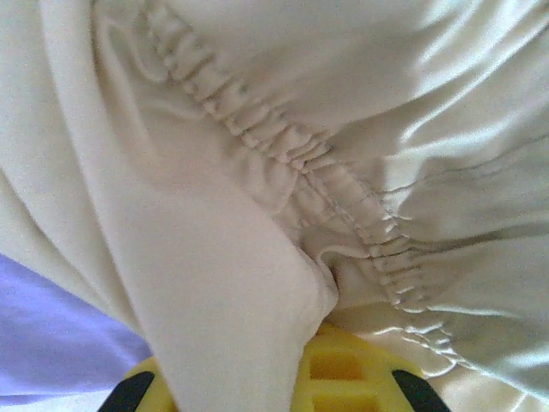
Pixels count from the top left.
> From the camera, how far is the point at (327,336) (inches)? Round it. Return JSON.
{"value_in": 3}
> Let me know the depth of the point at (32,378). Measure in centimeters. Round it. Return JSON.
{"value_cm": 15}
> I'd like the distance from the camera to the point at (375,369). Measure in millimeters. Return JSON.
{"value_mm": 63}
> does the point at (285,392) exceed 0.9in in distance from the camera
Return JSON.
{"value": true}
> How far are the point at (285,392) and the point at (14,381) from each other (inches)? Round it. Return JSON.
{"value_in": 6}
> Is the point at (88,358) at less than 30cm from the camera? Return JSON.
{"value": true}
